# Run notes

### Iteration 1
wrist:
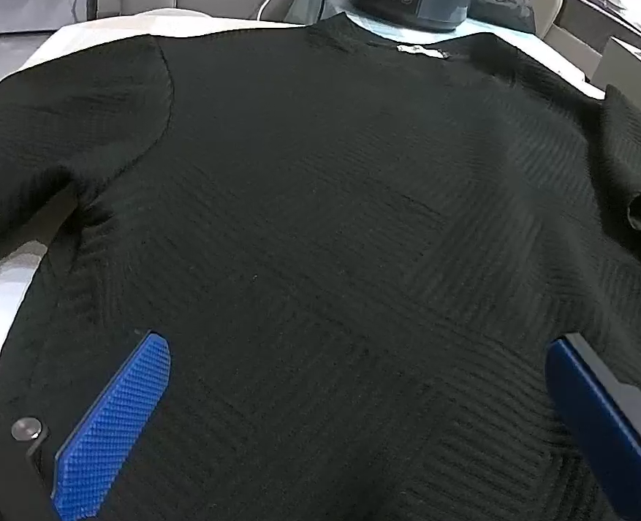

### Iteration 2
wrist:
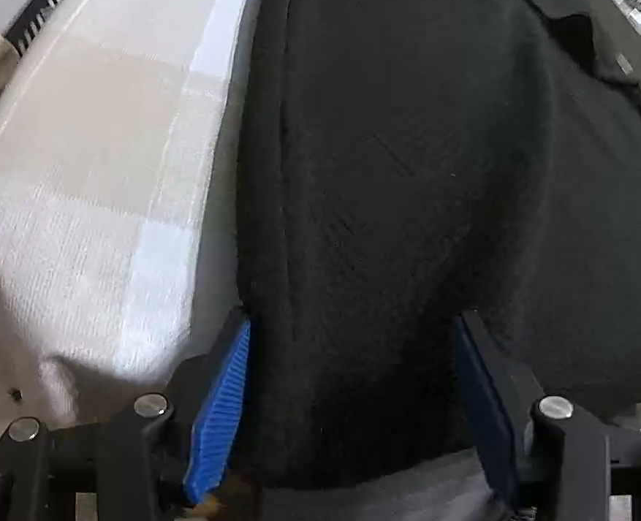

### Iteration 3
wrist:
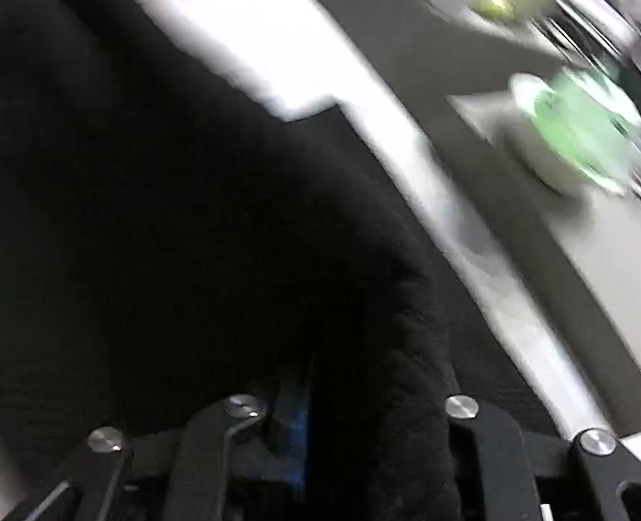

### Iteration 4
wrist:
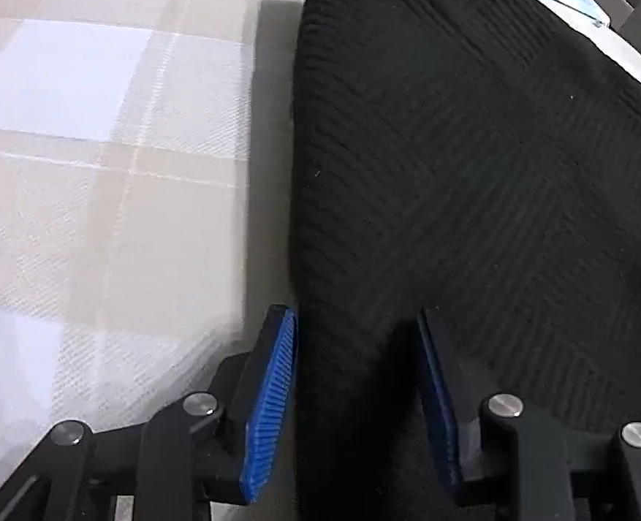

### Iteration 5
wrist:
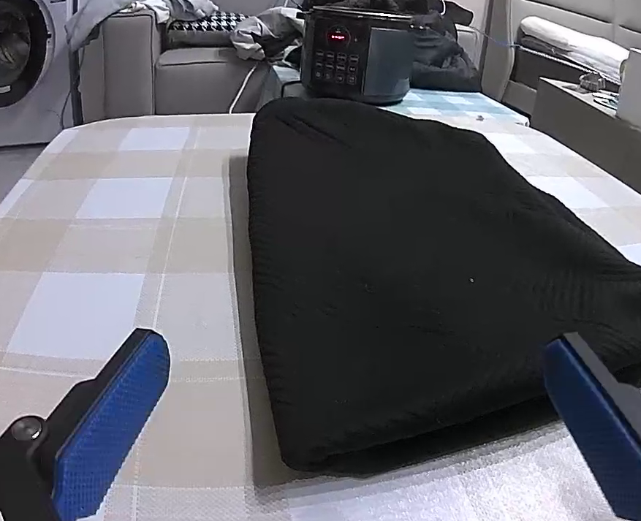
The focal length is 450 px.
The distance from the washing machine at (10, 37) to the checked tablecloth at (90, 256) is 78.7 in.
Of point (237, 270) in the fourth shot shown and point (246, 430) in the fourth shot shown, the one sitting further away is point (237, 270) in the fourth shot shown.
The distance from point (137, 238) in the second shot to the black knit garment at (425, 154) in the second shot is 5.9 in.
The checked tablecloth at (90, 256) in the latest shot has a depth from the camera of 13.3 in.
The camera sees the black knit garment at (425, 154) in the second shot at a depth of 8.9 in.
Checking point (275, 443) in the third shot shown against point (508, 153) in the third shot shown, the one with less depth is point (275, 443) in the third shot shown.
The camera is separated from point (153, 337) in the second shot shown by 5.2 in.
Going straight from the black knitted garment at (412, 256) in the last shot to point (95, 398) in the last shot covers 10.5 in.
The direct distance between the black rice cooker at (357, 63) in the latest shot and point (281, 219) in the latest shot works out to 33.0 in.
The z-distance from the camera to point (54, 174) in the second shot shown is 5.4 in.
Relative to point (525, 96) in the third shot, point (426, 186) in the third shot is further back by 3.0 in.
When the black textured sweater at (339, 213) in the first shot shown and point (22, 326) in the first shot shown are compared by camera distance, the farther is the black textured sweater at (339, 213) in the first shot shown.
